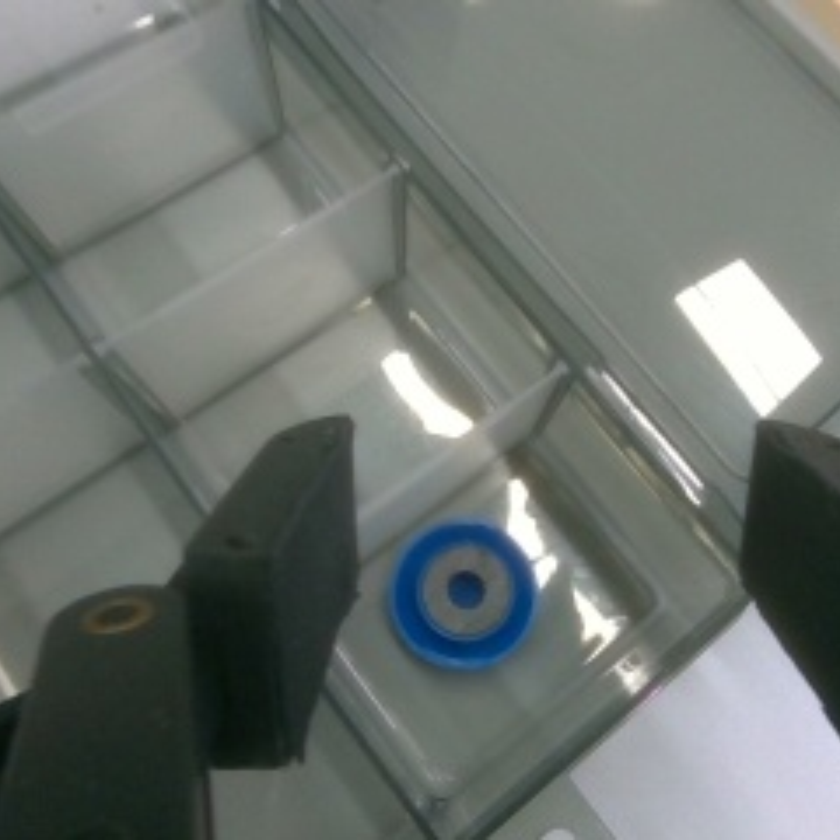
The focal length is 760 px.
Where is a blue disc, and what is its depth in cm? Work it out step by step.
Position in the image: (463, 596)
Edges: (393, 595), (537, 595)
Size in pixels = 537 - 393 = 144 px
Physical size ≈ 2.8 cm
Distance from the camera = focal length · physical size / size in pixels = 760 · 2.8 / 144 = 14.8 cm
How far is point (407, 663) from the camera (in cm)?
15.2
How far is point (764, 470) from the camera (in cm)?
9.4
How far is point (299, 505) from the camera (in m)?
0.073
